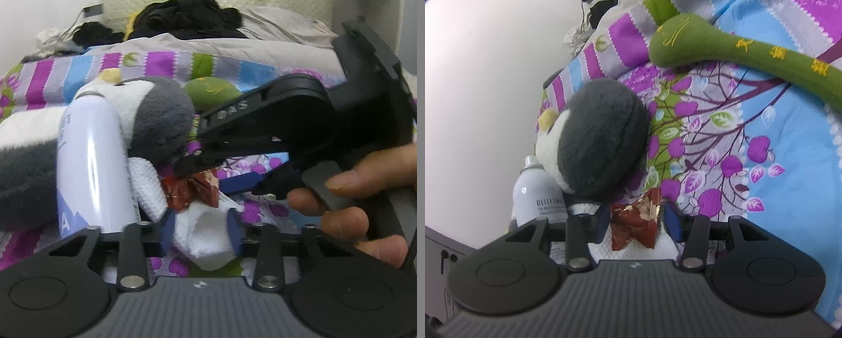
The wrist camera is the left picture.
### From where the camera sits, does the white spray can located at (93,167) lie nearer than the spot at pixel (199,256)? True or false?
True.

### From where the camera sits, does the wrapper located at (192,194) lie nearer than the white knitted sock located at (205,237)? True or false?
False.

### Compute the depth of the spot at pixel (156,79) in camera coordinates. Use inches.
9.6in or so.

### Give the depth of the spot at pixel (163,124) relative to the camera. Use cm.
Somewhere near 21.6cm.

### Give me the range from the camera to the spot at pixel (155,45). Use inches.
Maybe 18.2in.

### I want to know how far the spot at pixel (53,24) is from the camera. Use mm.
Its depth is about 1263mm.

